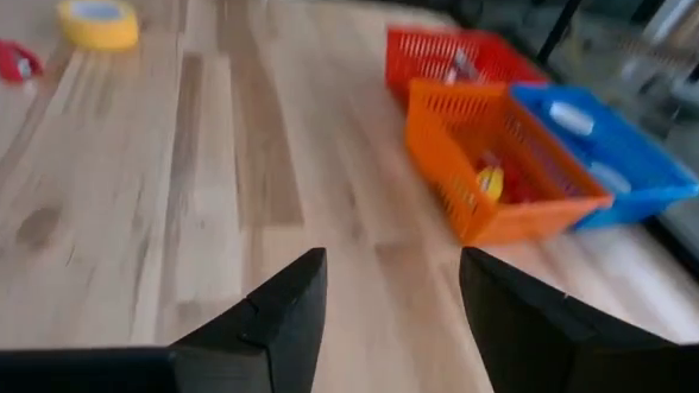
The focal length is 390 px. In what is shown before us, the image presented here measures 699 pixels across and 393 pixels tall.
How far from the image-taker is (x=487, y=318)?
0.09 m

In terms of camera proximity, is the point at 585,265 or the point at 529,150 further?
the point at 529,150

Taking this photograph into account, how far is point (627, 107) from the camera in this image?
280.0cm

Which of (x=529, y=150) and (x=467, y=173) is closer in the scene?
(x=467, y=173)

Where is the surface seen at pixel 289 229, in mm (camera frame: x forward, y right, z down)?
(264, -41, 23)

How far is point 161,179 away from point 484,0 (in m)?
4.24

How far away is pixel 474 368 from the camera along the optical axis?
0.22 meters

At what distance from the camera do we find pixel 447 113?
35.9 cm

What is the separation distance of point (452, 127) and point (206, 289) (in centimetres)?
26.4

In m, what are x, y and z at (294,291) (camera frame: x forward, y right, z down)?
(0.078, -0.011, 0.019)

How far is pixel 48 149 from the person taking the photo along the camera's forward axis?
266 mm

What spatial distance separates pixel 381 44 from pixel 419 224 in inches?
12.50

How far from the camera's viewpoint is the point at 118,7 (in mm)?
378

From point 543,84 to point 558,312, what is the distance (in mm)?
391

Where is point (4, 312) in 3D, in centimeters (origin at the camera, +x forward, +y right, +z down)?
(19.0, -16.6, 5.6)

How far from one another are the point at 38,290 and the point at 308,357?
0.623 feet

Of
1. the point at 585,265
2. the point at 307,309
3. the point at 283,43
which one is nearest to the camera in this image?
the point at 307,309

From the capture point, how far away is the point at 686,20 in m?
3.72

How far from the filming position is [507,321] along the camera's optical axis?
77 mm

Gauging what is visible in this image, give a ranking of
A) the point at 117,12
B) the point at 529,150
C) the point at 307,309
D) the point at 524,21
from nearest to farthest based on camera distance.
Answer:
the point at 307,309 → the point at 529,150 → the point at 117,12 → the point at 524,21

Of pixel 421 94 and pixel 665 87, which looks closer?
pixel 421 94

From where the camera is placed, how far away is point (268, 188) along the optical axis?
0.29 metres

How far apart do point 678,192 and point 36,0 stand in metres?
0.62
